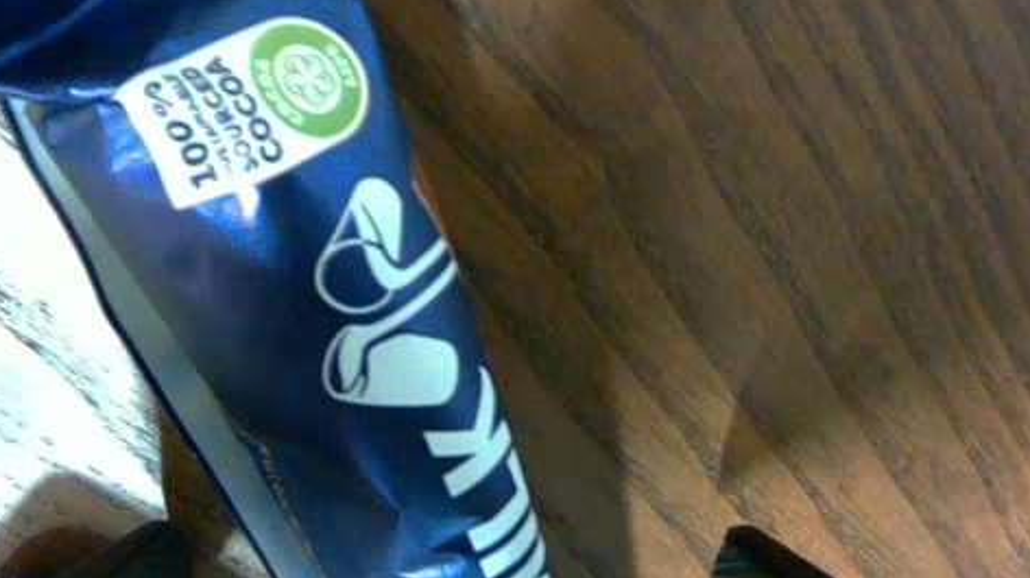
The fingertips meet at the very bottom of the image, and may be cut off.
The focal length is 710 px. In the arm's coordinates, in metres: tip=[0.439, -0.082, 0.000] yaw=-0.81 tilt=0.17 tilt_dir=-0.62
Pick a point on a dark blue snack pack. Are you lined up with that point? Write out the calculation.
Dark blue snack pack: pixel (175, 59)
Going straight down, the gripper lands at: (438, 563)
Offset right in the image ≈ -0.022 m
Offset up in the image ≈ 0.065 m
Image right, in the arm's axes = (cos(yaw), sin(yaw)) = (cos(-0.81), sin(-0.81)) = (0.689, -0.724)
Image up, in the arm's axes = (-sin(yaw), cos(yaw)) = (0.724, 0.689)
Move = offset right × image right + offset up × image up = -0.022 × (0.689, -0.724) + 0.065 × (0.724, 0.689) = (0.032, 0.061) m
Target = tip + move = (0.439, -0.082) + (0.032, 0.061) = (0.471, -0.021) m
Length of the move = √(0.032² + 0.061²) = 0.069 m
Lined up (within 0.02 m)? 0.069 ≥ 0.02, so no
